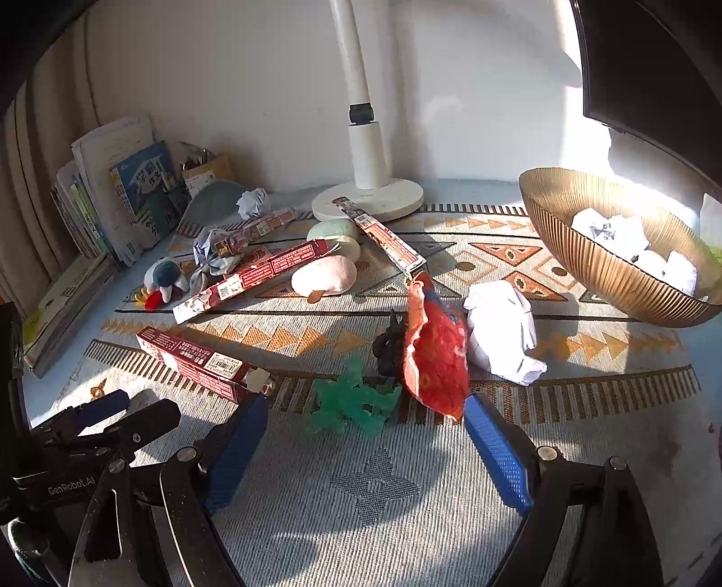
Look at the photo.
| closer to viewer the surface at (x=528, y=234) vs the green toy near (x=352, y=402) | green toy near (x=352, y=402) |
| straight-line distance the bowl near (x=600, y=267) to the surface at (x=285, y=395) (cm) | 23 |
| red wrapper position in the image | (x=436, y=357) |
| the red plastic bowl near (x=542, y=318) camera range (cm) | red plastic bowl not visible |
